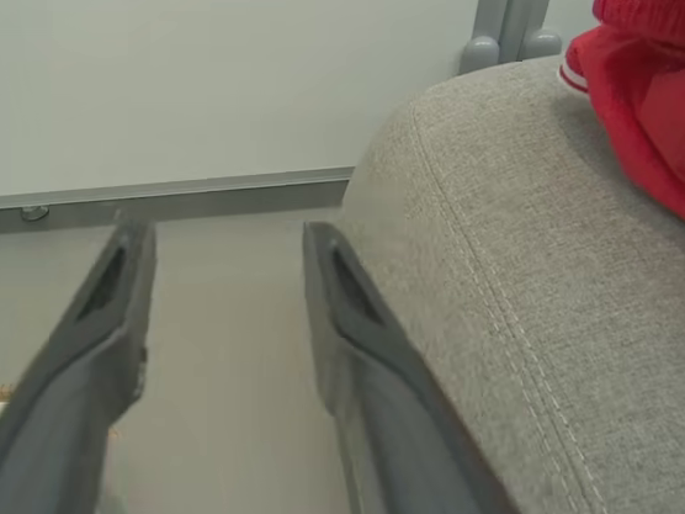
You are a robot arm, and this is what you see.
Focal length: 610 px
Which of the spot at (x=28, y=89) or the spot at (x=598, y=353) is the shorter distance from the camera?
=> The spot at (x=598, y=353).
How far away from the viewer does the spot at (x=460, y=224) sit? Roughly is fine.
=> 31 centimetres.
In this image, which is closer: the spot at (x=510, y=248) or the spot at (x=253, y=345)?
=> The spot at (x=510, y=248).
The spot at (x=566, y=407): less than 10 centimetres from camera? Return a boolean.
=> False
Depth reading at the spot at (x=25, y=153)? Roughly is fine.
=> 64 centimetres.
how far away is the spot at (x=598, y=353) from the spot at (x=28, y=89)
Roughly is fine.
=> 59 centimetres.
